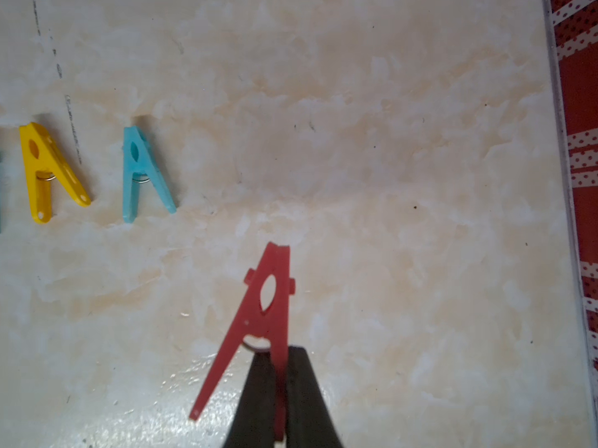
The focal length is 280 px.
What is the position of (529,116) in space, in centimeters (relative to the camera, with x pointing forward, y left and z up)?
(22.6, -17.3, 7.7)

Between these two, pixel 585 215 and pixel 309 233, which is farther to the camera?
pixel 585 215

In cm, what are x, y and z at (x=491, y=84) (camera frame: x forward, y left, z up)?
(22.0, -14.3, 9.9)

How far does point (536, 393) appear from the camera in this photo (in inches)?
9.01

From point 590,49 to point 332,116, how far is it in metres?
0.243

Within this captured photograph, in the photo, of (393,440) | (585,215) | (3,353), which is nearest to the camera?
(3,353)

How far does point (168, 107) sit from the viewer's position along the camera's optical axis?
180 mm

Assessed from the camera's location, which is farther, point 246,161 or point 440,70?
point 440,70

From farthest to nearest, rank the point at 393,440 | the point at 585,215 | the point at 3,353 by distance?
1. the point at 585,215
2. the point at 393,440
3. the point at 3,353

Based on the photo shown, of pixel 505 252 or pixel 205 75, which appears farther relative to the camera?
pixel 505 252

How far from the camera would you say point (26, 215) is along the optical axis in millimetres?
166

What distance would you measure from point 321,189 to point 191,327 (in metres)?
0.125

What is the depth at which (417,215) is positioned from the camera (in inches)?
8.30

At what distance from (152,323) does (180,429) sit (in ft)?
0.224

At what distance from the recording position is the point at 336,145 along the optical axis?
0.656 feet

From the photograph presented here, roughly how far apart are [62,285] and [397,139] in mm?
246

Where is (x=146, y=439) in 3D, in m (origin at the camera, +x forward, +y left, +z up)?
(0.180, 0.101, -0.131)

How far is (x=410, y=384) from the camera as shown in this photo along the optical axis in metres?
0.212

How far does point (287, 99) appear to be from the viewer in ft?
0.636

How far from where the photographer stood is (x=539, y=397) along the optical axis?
0.229 metres

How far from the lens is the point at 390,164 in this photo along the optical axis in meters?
0.207

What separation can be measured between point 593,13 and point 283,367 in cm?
36.6

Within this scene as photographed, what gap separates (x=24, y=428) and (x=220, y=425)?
0.122 meters
